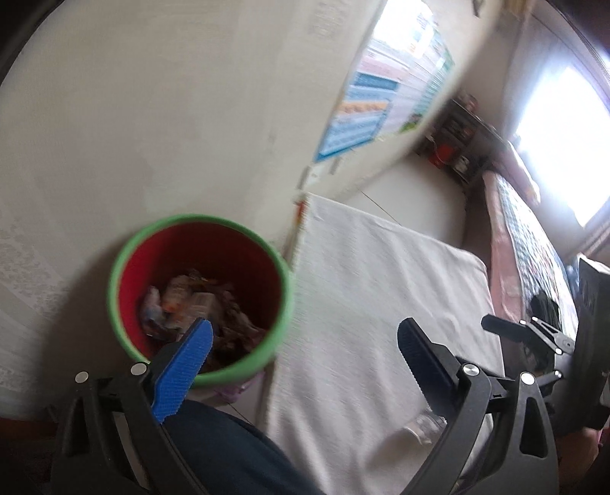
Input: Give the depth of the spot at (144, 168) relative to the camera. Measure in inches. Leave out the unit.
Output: 9.2
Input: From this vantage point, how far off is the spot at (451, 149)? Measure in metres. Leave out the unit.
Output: 1.837
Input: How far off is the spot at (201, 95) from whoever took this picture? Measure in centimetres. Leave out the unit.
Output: 22.0
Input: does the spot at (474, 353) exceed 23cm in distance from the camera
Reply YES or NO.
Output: YES
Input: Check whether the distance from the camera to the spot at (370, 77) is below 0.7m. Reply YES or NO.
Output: YES
